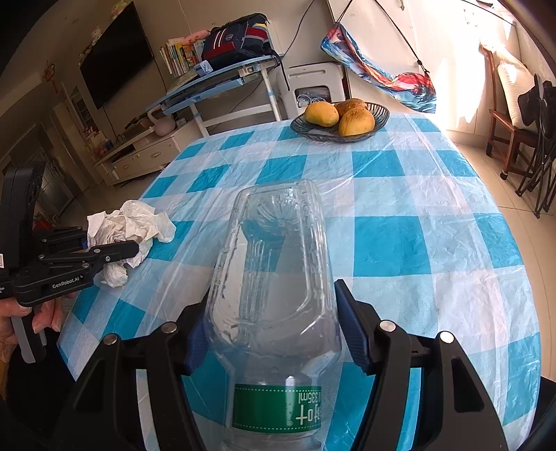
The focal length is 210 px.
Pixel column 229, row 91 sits 128 cm from the camera.
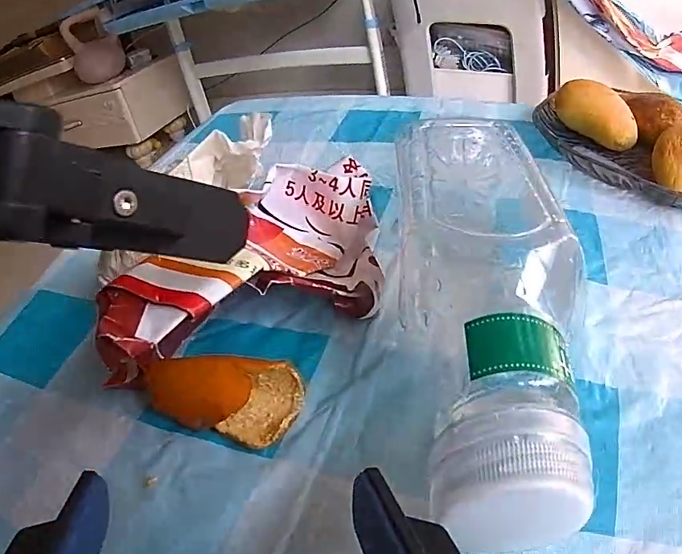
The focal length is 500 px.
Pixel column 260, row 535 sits 13 cm from the camera.
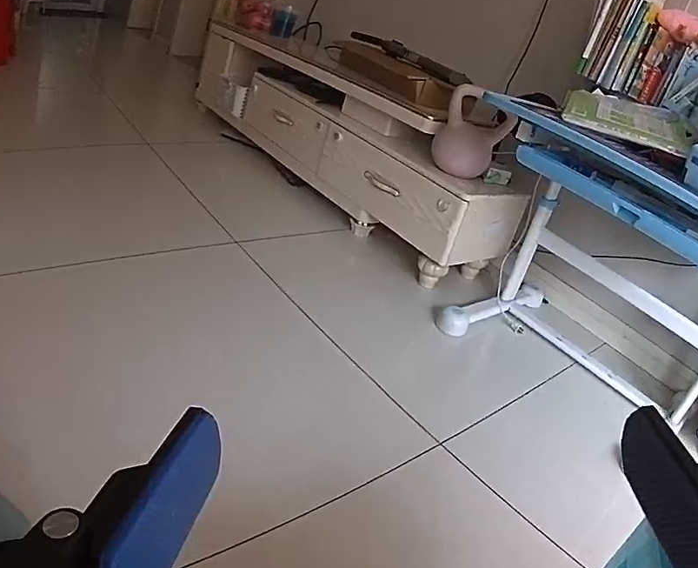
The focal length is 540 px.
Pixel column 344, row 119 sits 164 cm from the camera.
